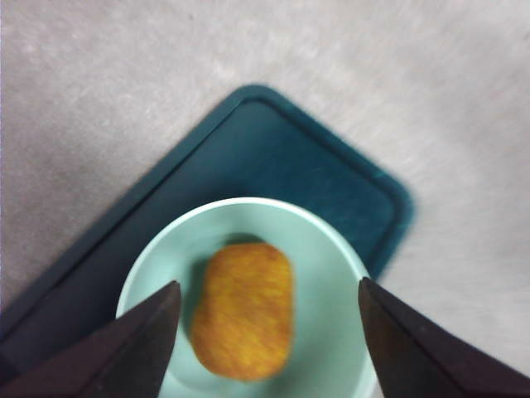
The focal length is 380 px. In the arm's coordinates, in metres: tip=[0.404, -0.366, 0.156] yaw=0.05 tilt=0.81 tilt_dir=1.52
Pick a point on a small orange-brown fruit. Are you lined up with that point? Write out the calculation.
Small orange-brown fruit: at (243, 309)
Where the gripper would land if it went straight down: (258, 320)
Gap right in the image ≈ -0.009 m
Gap up in the image ≈ 0.005 m
Image right, in the arm's axes = (cos(yaw), sin(yaw)) = (cos(0.05), sin(0.05)) = (0.999, 0.050)
Image up, in the arm's axes = (-sin(yaw), cos(yaw)) = (-0.050, 0.999)
Move = gap right * image right + gap up * image up = -0.009 * (0.999, 0.050) + 0.005 * (-0.050, 0.999) = (-0.009, 0.005) m
New position = tip + move = (0.404, -0.366) + (-0.009, 0.005) = (0.395, -0.361) m
Length of the move = sqrt((-0.009)^2 + 0.005^2) = 0.010 m
Lined up (within 0.02 m)? 0.010 < 0.02, so yes
